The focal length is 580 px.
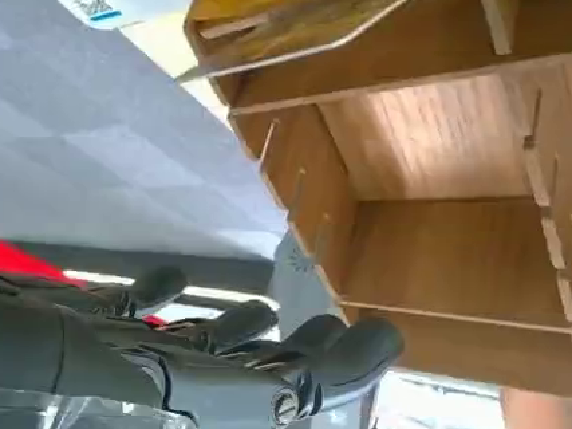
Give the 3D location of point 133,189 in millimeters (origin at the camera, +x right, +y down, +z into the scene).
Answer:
(-794, -130, 2959)

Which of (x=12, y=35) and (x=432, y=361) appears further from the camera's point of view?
(x=12, y=35)

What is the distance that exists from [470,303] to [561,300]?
0.119 ft

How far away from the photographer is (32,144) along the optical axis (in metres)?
2.75

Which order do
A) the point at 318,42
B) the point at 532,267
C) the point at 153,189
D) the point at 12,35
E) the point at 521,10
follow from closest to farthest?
the point at 318,42
the point at 521,10
the point at 532,267
the point at 12,35
the point at 153,189

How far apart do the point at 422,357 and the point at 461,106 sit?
108mm

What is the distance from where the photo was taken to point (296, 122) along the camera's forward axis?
0.803 ft

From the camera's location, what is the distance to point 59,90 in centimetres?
217.1

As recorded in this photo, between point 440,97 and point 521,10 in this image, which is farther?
point 440,97

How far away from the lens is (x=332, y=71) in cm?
18.8

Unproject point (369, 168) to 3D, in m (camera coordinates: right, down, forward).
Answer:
(0.037, -0.021, 0.266)

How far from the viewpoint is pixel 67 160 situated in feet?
9.28

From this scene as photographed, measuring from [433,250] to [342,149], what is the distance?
60mm

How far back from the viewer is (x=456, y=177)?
0.810 ft

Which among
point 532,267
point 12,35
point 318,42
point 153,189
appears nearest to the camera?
point 318,42

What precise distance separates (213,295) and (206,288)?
0.07m

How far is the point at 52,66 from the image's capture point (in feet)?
6.60

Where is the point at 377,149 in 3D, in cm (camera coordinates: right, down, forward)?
(4.0, -2.9, 25.7)

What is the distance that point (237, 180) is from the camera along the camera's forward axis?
251.6 centimetres

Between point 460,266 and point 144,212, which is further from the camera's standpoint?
point 144,212

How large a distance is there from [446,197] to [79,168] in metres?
2.87

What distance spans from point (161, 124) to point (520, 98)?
2137 mm

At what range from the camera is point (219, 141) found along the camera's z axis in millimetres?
2219
